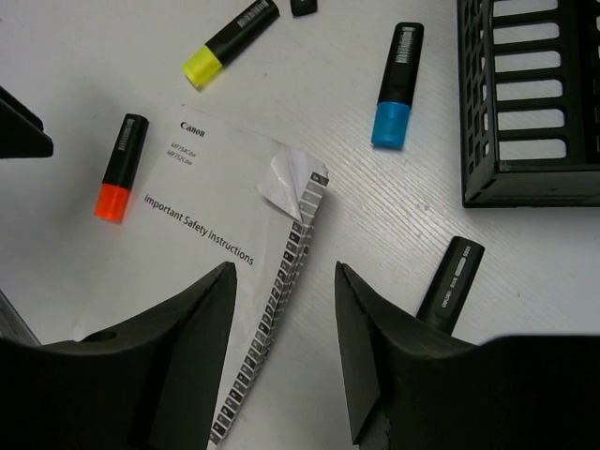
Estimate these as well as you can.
- open gripper how much for the blue highlighter at (396, 84)? Give it in centimetres.
- About 2.6 cm
- Where along the depth axis is the yellow highlighter at (230, 42), counting from the camera? Give it in centimetres.
- About 33.5 cm
- What's the biggest dimension of the blue highlighter at (396, 84)? Give it in centimetres.
- About 10.7 cm
